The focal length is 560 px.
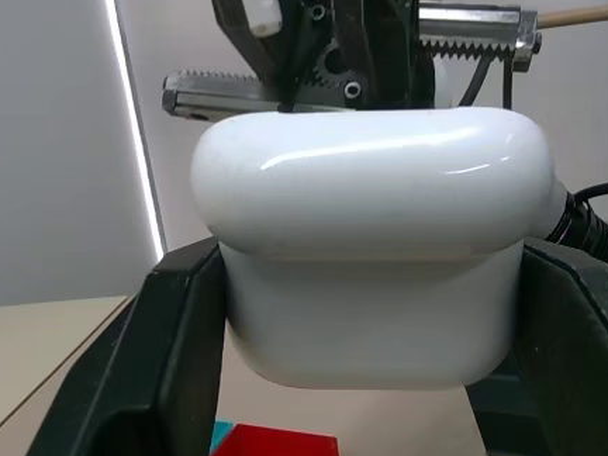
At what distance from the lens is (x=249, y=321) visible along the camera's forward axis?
9.4 centimetres

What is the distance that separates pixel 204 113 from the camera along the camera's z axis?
15.8 centimetres

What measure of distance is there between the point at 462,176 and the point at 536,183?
0.01 m

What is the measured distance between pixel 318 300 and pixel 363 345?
11mm

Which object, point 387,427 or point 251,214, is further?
point 387,427

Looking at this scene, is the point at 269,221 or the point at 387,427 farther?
the point at 387,427

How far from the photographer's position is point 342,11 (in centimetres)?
11.4

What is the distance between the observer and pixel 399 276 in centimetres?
8.8

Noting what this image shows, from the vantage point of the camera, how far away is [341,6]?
114 millimetres

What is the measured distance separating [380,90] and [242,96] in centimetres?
4.1

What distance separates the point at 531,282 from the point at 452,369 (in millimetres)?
19

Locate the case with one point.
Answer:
[369,252]

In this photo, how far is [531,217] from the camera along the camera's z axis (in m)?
0.07

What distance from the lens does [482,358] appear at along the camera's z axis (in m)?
0.09

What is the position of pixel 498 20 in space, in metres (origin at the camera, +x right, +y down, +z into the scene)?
(0.046, -0.049, 0.128)

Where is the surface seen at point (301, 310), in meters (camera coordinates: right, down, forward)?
(0.000, 0.014, 0.091)

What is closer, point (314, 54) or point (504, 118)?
point (504, 118)

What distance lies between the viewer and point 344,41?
0.12m
